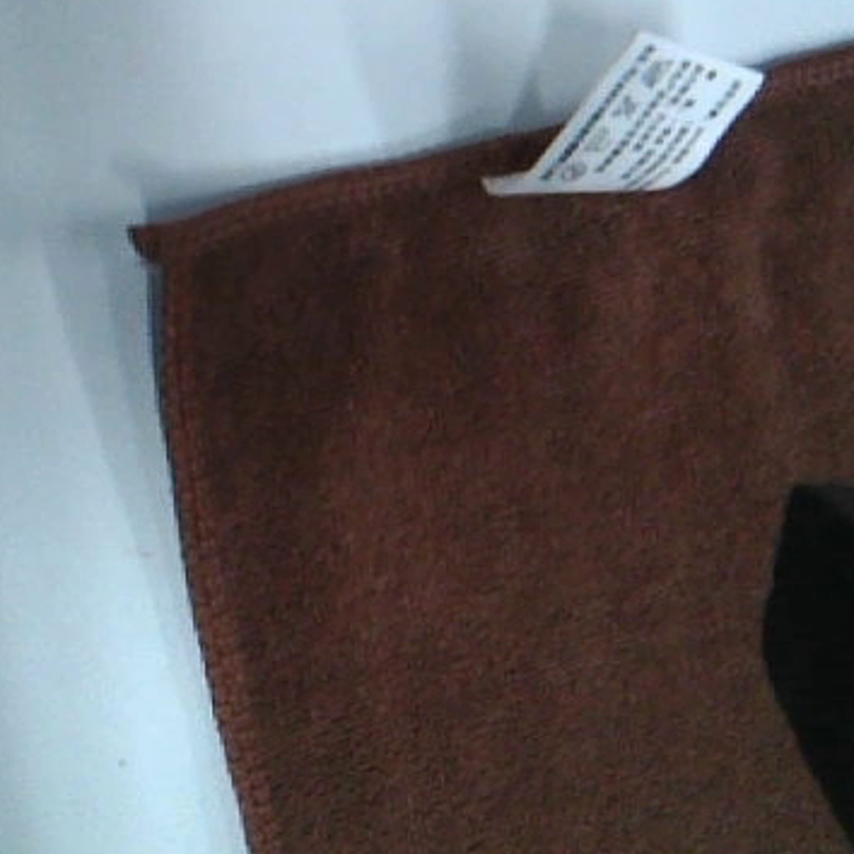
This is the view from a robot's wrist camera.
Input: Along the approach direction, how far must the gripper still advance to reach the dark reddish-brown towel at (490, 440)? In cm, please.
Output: 6 cm
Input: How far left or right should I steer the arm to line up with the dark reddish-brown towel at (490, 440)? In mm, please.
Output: right 30 mm
